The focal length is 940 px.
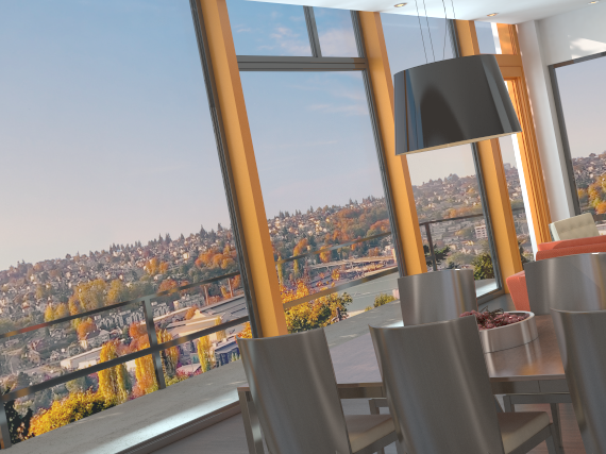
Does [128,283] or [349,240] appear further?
[349,240]

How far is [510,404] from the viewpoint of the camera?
432cm

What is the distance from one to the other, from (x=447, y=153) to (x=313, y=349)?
6682 mm

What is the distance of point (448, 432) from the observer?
343 cm

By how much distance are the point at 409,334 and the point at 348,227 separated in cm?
521

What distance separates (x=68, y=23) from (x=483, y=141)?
5588mm

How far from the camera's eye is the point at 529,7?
10.4 m

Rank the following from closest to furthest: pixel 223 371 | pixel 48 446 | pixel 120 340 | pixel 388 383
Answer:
pixel 388 383, pixel 48 446, pixel 120 340, pixel 223 371

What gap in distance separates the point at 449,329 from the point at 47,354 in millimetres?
3387

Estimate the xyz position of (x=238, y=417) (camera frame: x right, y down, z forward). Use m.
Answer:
(-0.47, 1.40, 7.02)

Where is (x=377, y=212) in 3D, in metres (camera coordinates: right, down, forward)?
(0.72, -0.14, 9.00)

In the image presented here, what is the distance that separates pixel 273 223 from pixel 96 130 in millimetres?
1858

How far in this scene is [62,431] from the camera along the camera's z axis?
236 inches

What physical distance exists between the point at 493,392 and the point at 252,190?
4106mm

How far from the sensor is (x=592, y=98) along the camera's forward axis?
37.1ft

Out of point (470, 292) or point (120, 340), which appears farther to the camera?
point (120, 340)

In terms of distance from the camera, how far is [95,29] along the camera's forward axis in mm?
6595

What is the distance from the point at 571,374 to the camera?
3.13m

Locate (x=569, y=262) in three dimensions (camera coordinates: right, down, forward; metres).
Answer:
(1.33, 0.18, 4.65)

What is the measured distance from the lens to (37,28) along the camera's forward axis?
6.23 meters

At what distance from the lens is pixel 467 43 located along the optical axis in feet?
34.8

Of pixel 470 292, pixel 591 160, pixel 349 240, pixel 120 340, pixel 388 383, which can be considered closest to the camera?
pixel 388 383

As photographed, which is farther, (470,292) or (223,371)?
(223,371)
